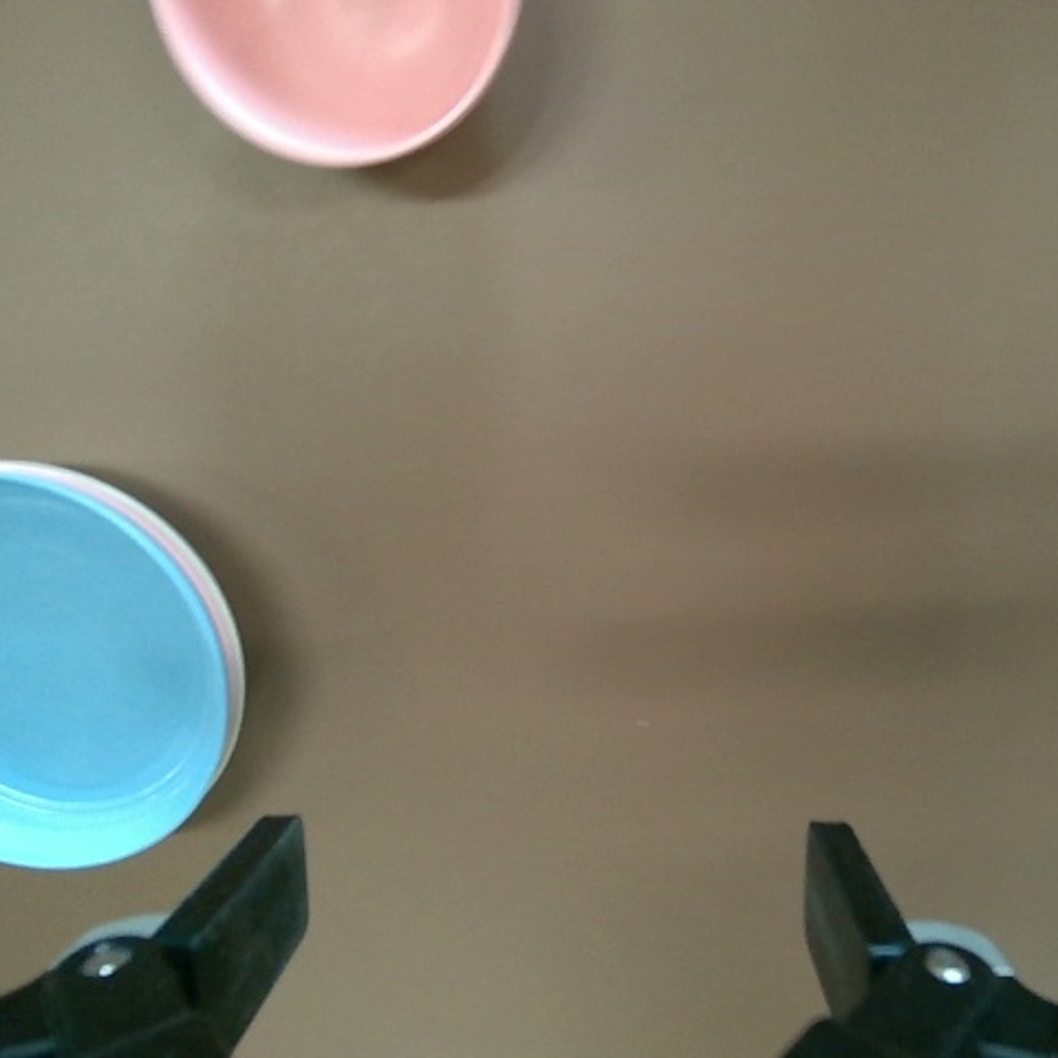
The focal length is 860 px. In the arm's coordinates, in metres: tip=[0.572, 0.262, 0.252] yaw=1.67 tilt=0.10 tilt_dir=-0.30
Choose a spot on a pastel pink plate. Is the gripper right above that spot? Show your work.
Pastel pink plate: pixel (230, 664)
Spot straight below the gripper: (614, 543)
Error right in the picture ≈ -0.180 m
Error up in the picture ≈ -0.049 m
Picture right, in the arm's axes = (cos(yaw), sin(yaw)) = (cos(1.67), sin(1.67)) = (-0.099, 0.995)
Picture up, in the arm's axes = (-sin(yaw), cos(yaw)) = (-0.995, -0.099)
Move = error right × picture right + error up × picture up = -0.180 × (-0.099, 0.995) + (-0.049) × (-0.995, -0.099) = (0.067, -0.174) m
Goal = tip + move = (0.572, 0.262) + (0.067, -0.174) = (0.639, 0.088) m
Length of the move = √(0.067² + (-0.174)²) = 0.186 m
Lined up (within 0.02 m)? 0.186 ≥ 0.02, so no
